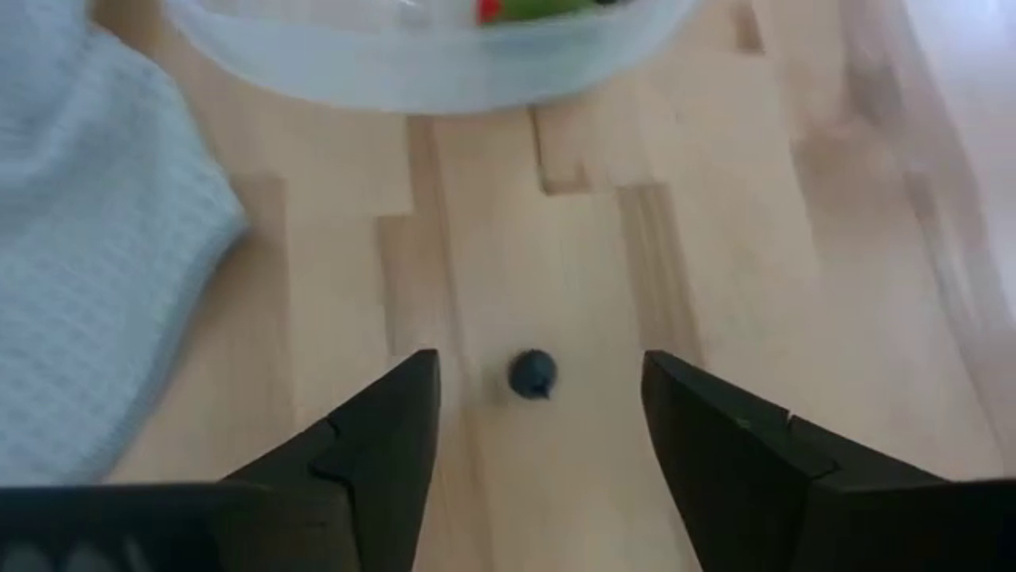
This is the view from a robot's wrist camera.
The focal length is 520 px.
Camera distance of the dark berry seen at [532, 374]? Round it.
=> approx. 16 cm
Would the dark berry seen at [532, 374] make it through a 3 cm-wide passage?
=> yes
